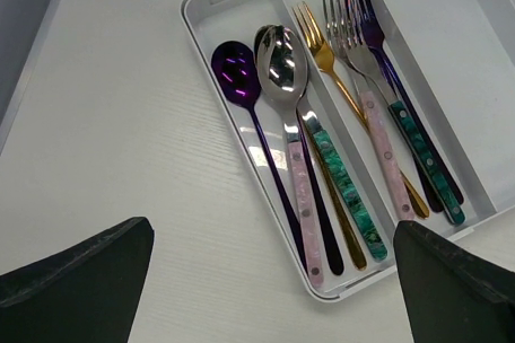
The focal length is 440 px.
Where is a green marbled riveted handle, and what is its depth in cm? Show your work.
Location: (332, 160)
Edge pixels: (318, 132), (382, 259)
Size in pixels = √((382 − 318)² + (259 − 132)²) = 142 px
True size ≈ 11.5 cm
Depth = focal length × true size / size in pixels = 440 × 11.5 / 142 = 35.6 cm
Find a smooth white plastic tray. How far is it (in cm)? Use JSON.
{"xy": [505, 129], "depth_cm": 39.0}
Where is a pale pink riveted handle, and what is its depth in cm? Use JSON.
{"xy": [377, 132], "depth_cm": 37.2}
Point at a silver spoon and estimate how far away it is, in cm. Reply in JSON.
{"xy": [282, 86], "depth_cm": 35.8}
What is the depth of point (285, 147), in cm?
37.3
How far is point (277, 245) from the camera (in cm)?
36.1
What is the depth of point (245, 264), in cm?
35.7
